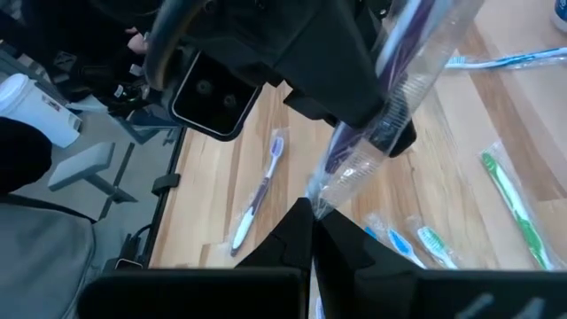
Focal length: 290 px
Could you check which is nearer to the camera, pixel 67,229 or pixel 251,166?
pixel 251,166
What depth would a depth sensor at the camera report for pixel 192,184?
approx. 49.8 cm
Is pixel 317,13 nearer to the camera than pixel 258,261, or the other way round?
pixel 258,261
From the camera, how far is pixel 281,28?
approx. 8.7 cm
